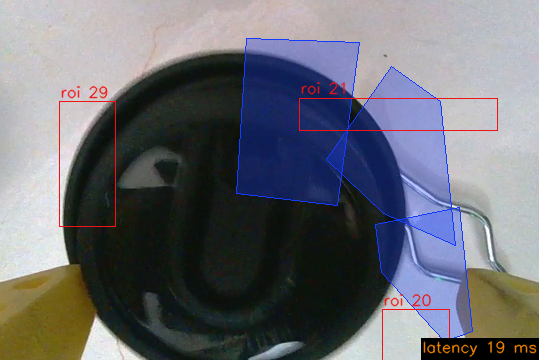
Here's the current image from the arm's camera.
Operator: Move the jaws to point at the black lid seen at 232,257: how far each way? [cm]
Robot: left by 1.2 cm / up by 0.6 cm
